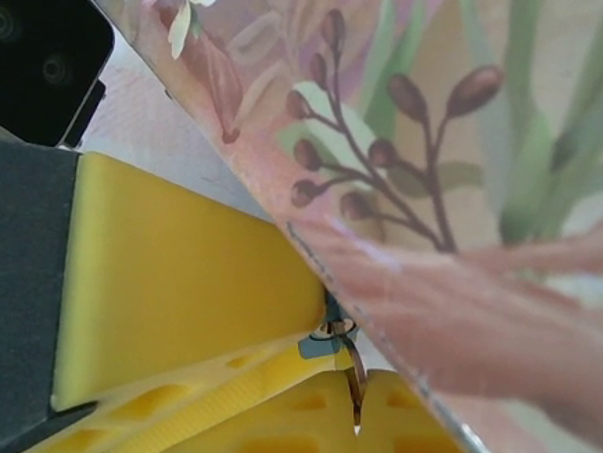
Input: How far from the camera would you say the key seen at (356, 392) is?
(A) 128 mm
(B) 83 mm
Output: B
Input: Tell me the distance from the viewpoint to point (92, 211).
(A) 73 mm
(B) 161 mm
Output: A
Input: In three-dimensional space, how far apart are the key seen at (356, 392) and point (111, 168)?
(A) 81 mm
(B) 48 mm
Output: B
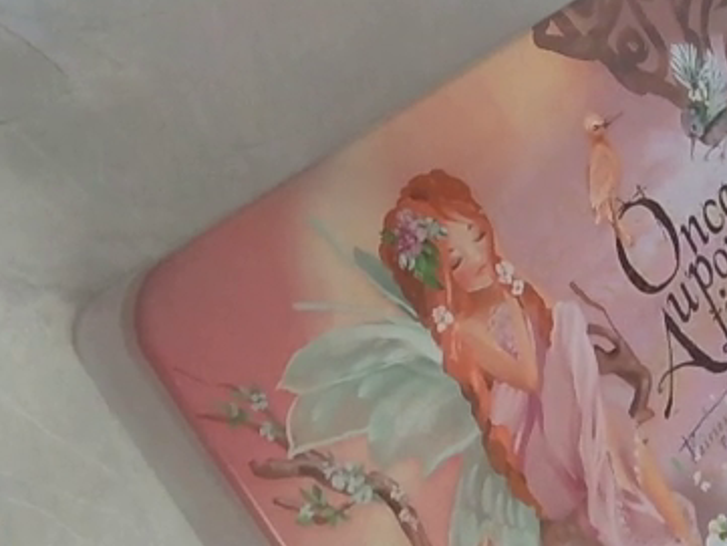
Input: How far from the camera would you say the tin seen at (528, 357) is?
(A) 197 mm
(B) 107 mm
Output: A
Input: Tell me the distance from the viewpoint to the counter seen at (25, 55).
(A) 228 mm
(B) 706 mm
(C) 1243 mm
(D) 401 mm
Output: A
Input: In three-dimensional space, how far apart are the tin seen at (528, 357) and point (190, 65)?
(A) 77 mm
(B) 487 mm
(C) 143 mm
(D) 263 mm
Output: C
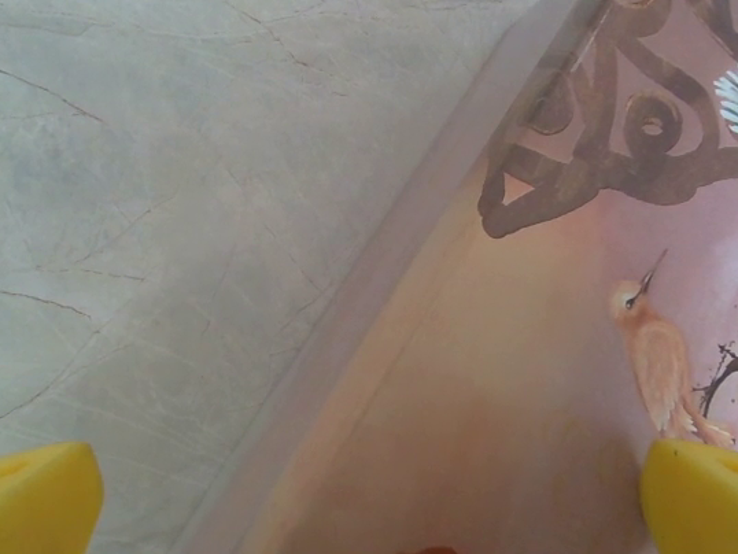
Input: How far from the camera would you say point (98, 151) is?
(A) 150 mm
(B) 553 mm
(C) 1060 mm
(D) 288 mm
Output: A
Input: Tell me the distance from the viewpoint to the lid seen at (593, 390).
(A) 136 mm
(B) 93 mm
(C) 198 mm
Output: B
Input: In three-dimensional space, how far apart are point (98, 151) and the lid seen at (593, 390)?
(A) 75 mm
(B) 140 mm
Output: B
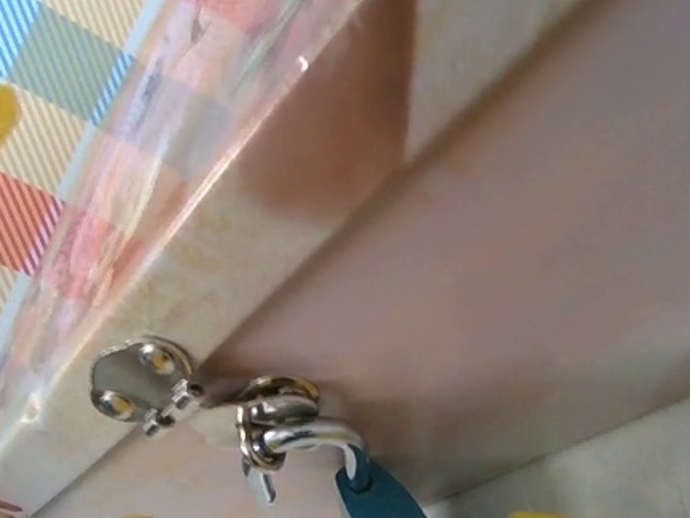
Input: How far from the camera would you say point (198, 243) is?
(A) 239 mm
(B) 38 mm
(C) 70 mm
(D) 129 mm
Output: C
Input: Tell me the distance from the viewpoint to point (507, 29).
(A) 8 mm
(B) 54 mm
(C) 15 mm
(D) 29 mm
Output: B
Input: In three-dimensional space, how far apart are point (555, 404) and point (435, 456)?
(A) 116 mm
(B) 55 mm
(C) 26 mm
Output: C
